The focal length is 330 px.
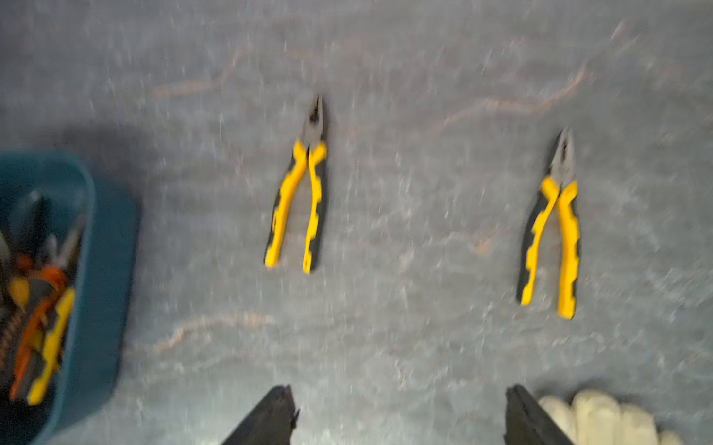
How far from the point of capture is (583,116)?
328mm

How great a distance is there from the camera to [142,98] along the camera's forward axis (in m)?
0.412

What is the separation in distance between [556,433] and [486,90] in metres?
0.349

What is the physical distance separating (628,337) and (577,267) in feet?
0.266

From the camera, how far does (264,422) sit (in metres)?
0.081

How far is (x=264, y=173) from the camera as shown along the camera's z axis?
371 millimetres

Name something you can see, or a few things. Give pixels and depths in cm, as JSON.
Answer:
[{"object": "cream work glove", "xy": [621, 437], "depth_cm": 25.6}]

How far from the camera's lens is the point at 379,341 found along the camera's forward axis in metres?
0.320

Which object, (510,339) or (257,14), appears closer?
(510,339)

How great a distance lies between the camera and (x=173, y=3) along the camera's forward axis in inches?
16.97

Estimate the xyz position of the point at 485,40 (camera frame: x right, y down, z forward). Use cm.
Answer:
(15.0, -19.5, 36.1)

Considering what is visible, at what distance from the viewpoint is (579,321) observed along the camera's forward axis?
0.294 meters

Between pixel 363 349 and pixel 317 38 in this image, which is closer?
pixel 363 349

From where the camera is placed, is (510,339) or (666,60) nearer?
(510,339)

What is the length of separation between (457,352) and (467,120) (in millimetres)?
227

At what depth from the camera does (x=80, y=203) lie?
0.389 meters

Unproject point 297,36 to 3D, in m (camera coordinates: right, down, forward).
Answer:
(-0.068, -0.205, 0.397)

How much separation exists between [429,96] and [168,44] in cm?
31.8
